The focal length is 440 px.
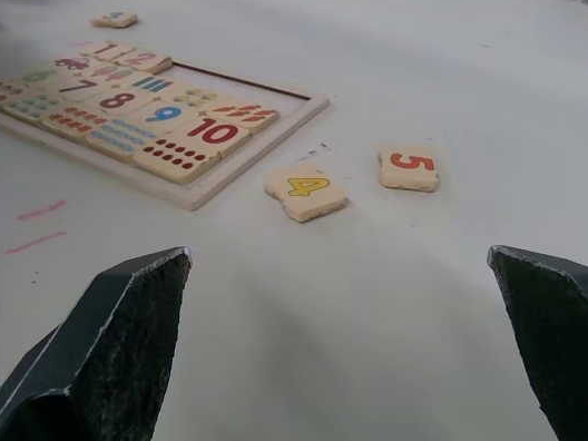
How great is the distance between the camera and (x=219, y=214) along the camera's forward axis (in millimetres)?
189

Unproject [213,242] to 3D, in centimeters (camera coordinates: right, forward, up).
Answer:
(-3.3, 17.5, -0.9)

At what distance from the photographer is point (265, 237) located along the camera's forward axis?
7.00 inches

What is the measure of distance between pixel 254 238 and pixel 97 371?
11.9cm

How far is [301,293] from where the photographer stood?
15.5 centimetres

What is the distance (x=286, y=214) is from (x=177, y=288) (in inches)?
3.94

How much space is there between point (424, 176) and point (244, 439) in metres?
0.142

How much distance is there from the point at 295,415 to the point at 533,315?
0.070m

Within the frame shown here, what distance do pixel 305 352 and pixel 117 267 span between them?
75mm

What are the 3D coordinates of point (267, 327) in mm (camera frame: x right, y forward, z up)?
(-9, 143, -36)

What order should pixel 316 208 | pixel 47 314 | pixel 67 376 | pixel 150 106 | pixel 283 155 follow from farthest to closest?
pixel 150 106 → pixel 283 155 → pixel 316 208 → pixel 47 314 → pixel 67 376

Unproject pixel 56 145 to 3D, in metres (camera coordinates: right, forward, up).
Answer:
(-0.126, 0.228, 0.040)

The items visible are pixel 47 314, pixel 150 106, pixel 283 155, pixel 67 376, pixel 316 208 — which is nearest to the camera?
pixel 67 376

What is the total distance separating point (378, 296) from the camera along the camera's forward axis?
0.154 metres

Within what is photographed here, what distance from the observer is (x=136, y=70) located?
0.299 m

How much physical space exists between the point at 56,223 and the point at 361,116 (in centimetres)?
17.2

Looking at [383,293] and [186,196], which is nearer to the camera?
[383,293]

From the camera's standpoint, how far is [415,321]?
0.145 meters

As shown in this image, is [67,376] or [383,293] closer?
[67,376]

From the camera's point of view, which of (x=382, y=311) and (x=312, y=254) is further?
(x=312, y=254)

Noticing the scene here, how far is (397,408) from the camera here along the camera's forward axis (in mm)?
122

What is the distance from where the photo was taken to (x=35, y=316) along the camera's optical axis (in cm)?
14.5

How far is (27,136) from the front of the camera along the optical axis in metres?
0.235
